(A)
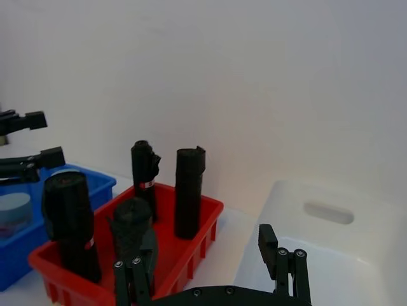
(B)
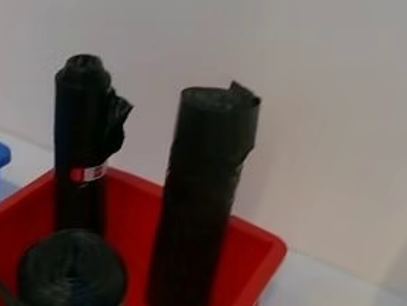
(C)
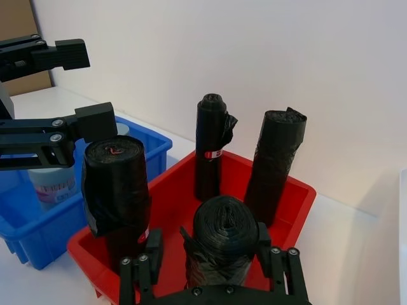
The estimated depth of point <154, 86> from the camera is 524 millimetres.
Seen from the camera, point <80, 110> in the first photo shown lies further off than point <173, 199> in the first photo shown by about 157 millimetres.
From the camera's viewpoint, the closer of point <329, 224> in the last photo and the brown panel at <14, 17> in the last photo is point <329, 224> in the last photo.
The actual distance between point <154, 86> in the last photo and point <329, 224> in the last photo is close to 408 millimetres.
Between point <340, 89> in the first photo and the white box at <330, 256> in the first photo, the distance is 274 millimetres.
